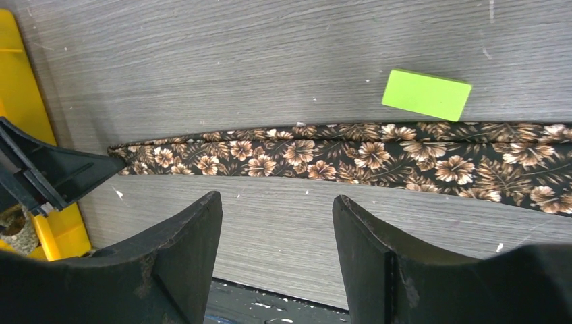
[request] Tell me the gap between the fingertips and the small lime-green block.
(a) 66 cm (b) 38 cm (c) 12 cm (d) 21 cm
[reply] c
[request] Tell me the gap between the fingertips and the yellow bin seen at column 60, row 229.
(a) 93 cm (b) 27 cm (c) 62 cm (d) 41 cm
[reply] d
